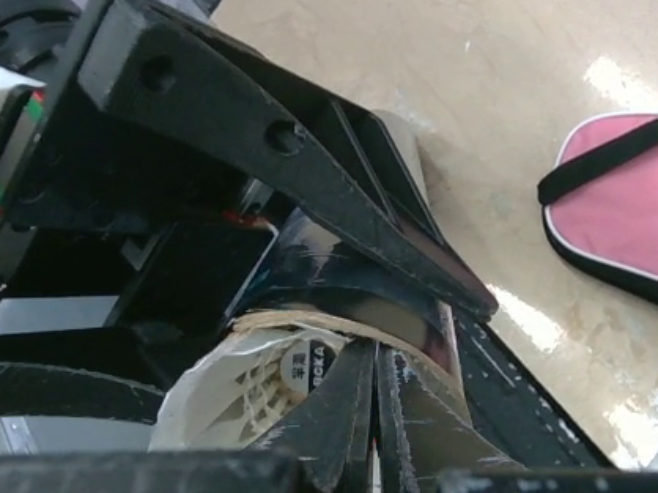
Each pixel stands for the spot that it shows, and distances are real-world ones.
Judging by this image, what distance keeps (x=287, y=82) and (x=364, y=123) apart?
0.038 meters

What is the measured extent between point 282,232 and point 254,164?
2.44 inches

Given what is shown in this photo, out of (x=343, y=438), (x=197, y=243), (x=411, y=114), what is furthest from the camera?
(x=411, y=114)

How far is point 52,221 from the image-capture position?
15.7 cm

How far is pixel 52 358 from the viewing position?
17.0 cm

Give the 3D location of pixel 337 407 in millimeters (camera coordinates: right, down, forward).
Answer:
(1, 25, 96)

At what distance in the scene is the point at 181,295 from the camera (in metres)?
0.205

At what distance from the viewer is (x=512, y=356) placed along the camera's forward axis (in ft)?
1.419

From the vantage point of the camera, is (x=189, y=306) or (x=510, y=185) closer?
(x=189, y=306)

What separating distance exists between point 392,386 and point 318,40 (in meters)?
0.533

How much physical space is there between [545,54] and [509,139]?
6.8 cm

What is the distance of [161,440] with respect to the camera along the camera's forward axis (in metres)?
0.145

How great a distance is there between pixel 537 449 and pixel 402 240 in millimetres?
306

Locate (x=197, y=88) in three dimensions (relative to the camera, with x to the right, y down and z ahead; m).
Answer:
(-0.028, -0.034, 0.138)

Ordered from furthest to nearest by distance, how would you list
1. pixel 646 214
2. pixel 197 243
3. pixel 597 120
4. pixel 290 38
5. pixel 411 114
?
pixel 290 38 > pixel 411 114 > pixel 597 120 > pixel 646 214 > pixel 197 243

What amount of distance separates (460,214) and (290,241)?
0.987 feet

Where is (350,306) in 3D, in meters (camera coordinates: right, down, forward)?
(0.005, 0.014, 0.140)

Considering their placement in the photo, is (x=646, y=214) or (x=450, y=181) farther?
(x=450, y=181)

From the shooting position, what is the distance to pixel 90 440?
683mm

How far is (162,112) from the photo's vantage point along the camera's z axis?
0.450 ft

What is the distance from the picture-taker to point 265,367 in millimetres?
147

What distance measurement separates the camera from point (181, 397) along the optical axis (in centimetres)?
14.2

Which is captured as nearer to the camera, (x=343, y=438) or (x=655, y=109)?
(x=343, y=438)
